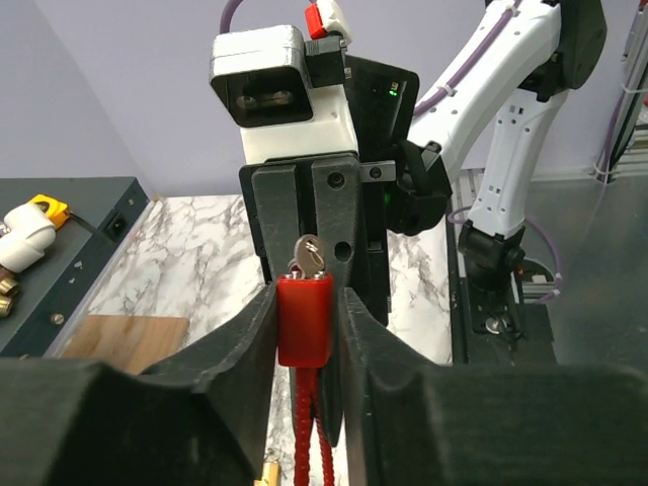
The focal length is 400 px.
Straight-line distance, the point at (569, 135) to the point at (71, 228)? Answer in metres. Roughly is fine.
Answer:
Estimated: 0.85 m.
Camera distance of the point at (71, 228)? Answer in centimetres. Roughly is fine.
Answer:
Estimated at 45 cm.
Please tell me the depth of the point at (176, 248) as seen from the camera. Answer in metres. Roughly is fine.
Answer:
Depth: 0.88 m.
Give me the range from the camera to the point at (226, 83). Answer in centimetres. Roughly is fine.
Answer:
17 cm or so.
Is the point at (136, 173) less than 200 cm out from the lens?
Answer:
Yep.
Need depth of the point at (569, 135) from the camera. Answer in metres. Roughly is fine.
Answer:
Depth: 0.77 m.
